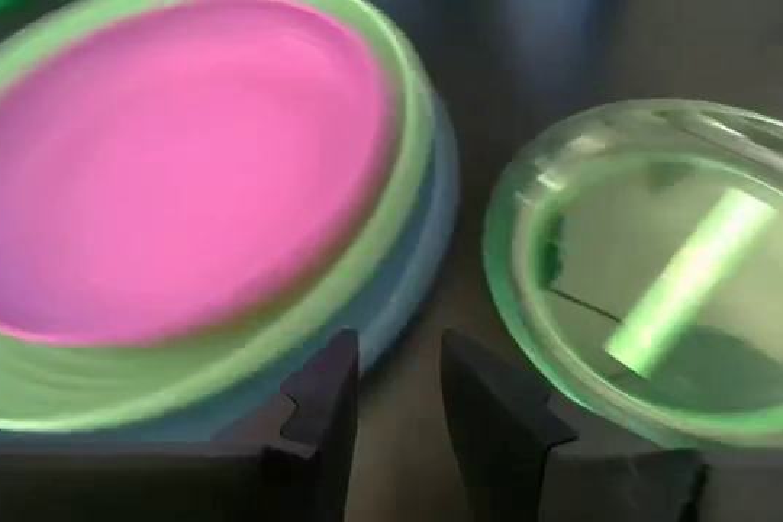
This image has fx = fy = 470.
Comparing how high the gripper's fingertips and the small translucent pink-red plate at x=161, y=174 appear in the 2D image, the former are lower.
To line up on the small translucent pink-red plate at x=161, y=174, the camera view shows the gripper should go up.
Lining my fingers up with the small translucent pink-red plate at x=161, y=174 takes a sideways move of 94 millimeters left.
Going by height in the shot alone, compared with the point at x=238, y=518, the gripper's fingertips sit higher.
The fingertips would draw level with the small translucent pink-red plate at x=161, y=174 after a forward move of 108 millimeters.
